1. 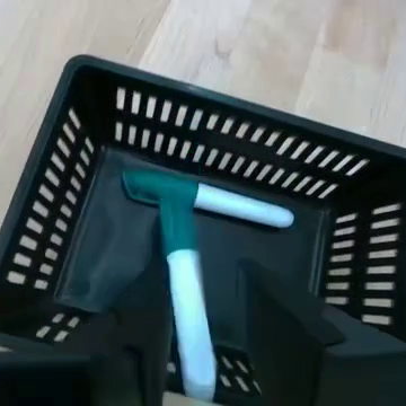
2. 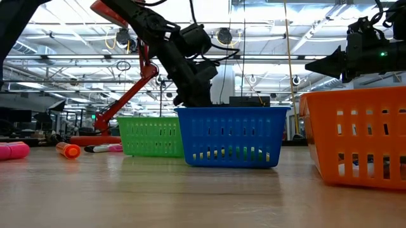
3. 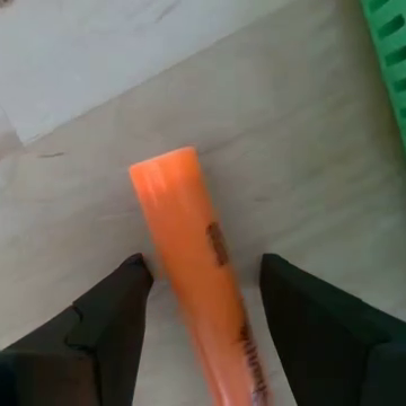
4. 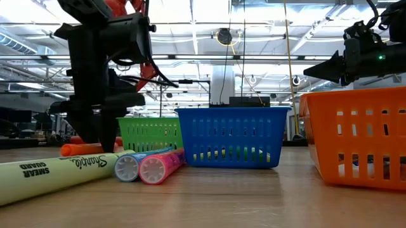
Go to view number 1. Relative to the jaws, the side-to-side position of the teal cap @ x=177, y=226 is 0.5 cm to the left.
